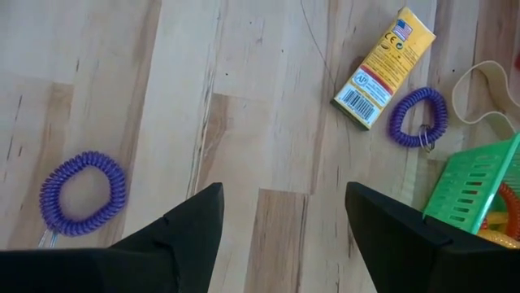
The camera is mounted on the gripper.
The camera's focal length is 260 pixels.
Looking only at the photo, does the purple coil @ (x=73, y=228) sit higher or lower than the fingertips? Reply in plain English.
The purple coil @ (x=73, y=228) is lower in the photo.
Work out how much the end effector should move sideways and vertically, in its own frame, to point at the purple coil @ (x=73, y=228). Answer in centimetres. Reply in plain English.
Aligning the claw with the purple coil @ (x=73, y=228) in the tool frame takes 13.1 cm to the left and 5.0 cm down.
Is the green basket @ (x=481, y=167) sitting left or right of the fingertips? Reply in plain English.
Aligning the TCP with the green basket requires a shift to the right.
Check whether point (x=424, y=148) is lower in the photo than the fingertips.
No.
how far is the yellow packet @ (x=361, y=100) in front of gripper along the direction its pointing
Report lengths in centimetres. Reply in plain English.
The forward distance from the fingertips along the tool axis to the yellow packet @ (x=361, y=100) is 10.2 cm.
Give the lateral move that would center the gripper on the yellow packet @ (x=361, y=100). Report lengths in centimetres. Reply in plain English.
Relative to the jaws, the side-to-side position of the yellow packet @ (x=361, y=100) is 6.2 cm to the right.
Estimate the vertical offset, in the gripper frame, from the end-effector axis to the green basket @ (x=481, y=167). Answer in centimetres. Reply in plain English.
The up/down offset of the green basket @ (x=481, y=167) from the tool axis, in the gripper's own frame, is 2.4 cm down.
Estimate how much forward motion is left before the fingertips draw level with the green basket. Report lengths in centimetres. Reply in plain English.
The gripper's remaining advance to be level with the green basket is 7.5 cm.
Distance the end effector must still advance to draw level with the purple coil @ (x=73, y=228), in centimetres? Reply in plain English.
Only counting the approach direction, the purple coil @ (x=73, y=228) is forward of the fingertip plane by 3.9 cm.
